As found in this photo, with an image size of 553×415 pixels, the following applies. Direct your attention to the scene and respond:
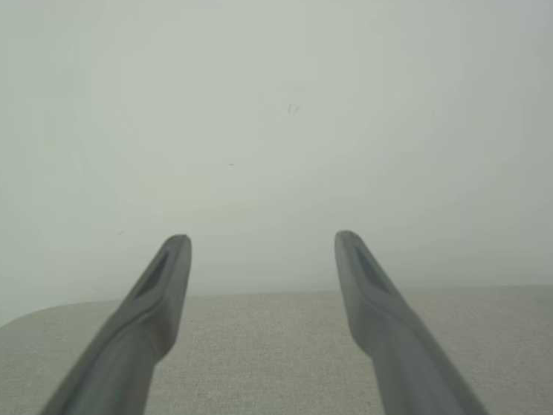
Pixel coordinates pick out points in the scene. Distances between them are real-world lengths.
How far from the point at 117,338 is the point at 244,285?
2.117 ft

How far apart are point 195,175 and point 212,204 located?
0.198 feet

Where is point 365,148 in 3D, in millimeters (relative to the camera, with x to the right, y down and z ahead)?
(155, -103, 633)

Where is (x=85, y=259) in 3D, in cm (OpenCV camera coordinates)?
(-35.9, 9.7, 68.7)

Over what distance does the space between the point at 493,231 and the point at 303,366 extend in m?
0.525

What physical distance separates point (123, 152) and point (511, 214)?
0.716m

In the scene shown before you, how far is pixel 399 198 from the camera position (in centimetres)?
66.1

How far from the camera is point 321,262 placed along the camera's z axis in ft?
2.285

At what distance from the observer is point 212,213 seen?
66.2cm

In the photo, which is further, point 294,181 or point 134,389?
point 294,181

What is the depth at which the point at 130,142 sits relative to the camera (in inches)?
24.45

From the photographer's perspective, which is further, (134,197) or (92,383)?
(134,197)

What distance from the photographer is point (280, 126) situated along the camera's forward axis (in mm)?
619

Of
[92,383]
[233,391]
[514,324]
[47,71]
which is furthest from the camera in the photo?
[47,71]

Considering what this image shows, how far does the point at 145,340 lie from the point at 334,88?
0.584 metres

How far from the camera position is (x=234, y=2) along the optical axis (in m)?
0.563

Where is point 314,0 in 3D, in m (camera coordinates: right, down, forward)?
(0.060, -0.319, 0.565)

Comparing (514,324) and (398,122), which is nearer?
(514,324)

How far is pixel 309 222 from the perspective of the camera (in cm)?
67.1

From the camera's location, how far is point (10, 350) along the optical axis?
16.28 inches

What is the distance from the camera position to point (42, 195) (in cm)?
64.6

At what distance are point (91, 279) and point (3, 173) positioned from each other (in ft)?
0.785

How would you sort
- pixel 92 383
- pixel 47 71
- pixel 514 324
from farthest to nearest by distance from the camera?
pixel 47 71 → pixel 514 324 → pixel 92 383
